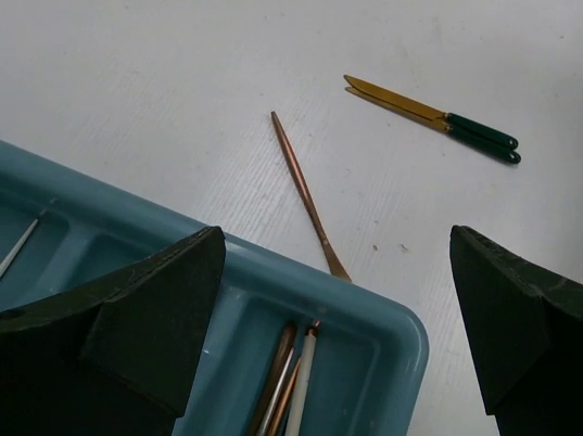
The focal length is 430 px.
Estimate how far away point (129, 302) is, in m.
0.088
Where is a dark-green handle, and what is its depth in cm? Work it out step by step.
Pixel: (457, 120)
Edges: (445, 117), (518, 144)
Apparent span = sqrt((518 - 445)^2 + (144 - 117)^2) = 78 px
True span ≈ 8.1 cm
Distance from the camera = focal length * true span / apparent span = 430 * 8.1 / 78 = 44.7 cm
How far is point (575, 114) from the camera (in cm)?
48.4
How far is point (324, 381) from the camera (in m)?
0.335
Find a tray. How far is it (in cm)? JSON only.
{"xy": [372, 350], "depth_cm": 31.2}
